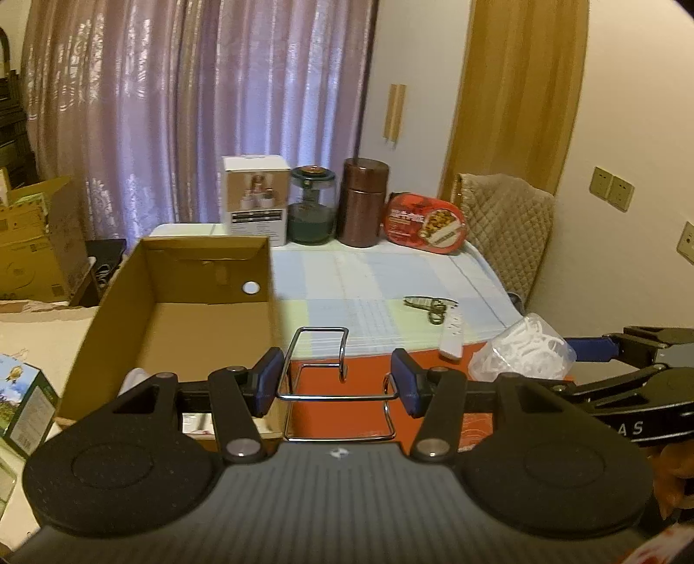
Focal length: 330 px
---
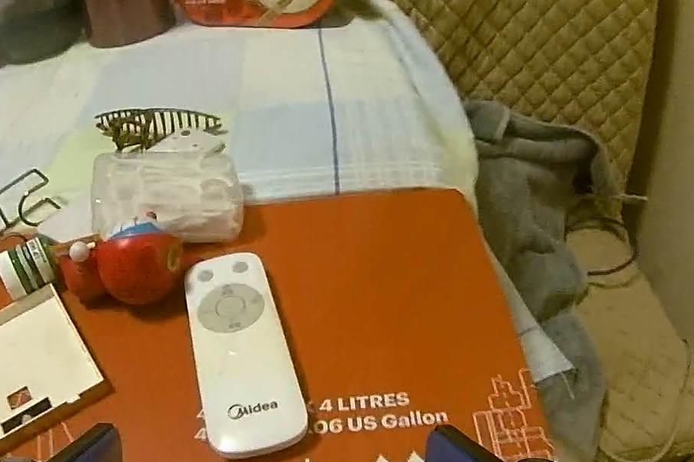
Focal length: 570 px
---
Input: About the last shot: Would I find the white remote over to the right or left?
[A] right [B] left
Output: [B] left
